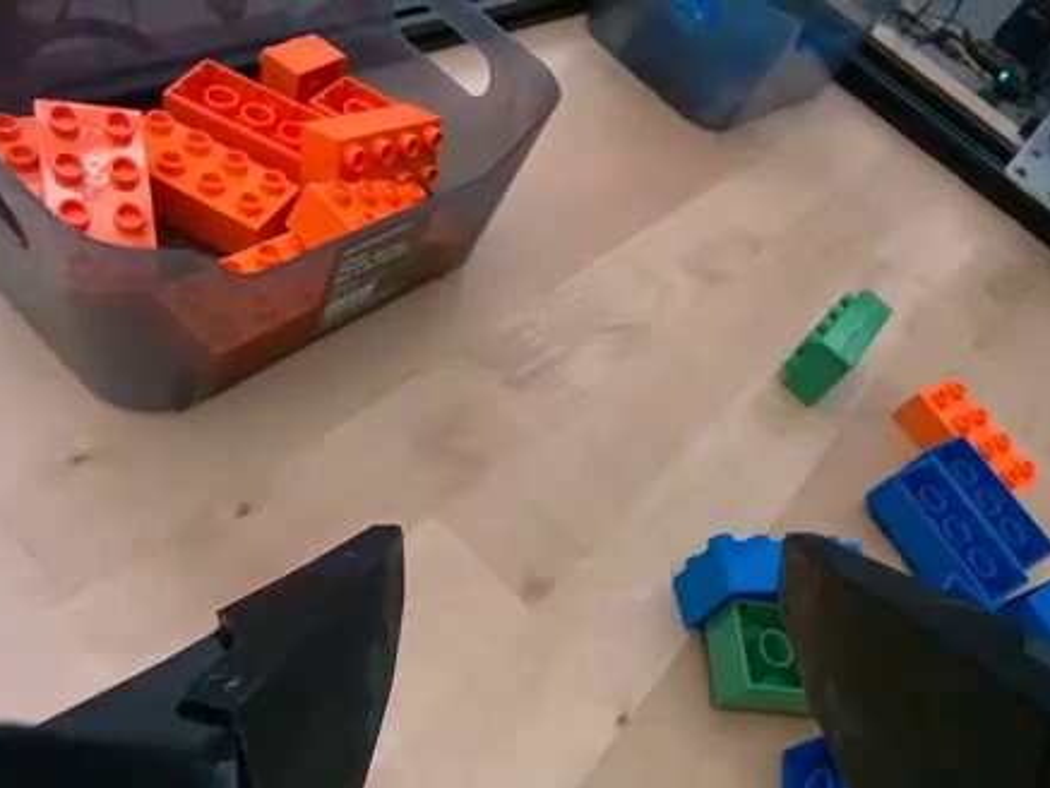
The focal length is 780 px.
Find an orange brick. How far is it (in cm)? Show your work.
Location: (97, 195)
Edges: (41, 178), (144, 168)
Size in the image = √((144 − 41)² + (178 − 168)²) = 103 px
True size ≈ 3.3 cm
Depth = focal length × true size ÷ size in the image = 780 × 3.3 ÷ 103 = 25.0 cm
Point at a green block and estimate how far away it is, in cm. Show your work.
Location: (753, 673)
Edges: (747, 600), (761, 709)
Size in the image = √((761 − 747)² + (709 − 600)²) = 110 px
True size ≈ 3.6 cm
Depth = focal length × true size ÷ size in the image = 780 × 3.6 ÷ 110 = 25.5 cm
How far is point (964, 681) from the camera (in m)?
0.068
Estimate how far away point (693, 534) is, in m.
0.307
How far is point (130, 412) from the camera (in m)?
0.255
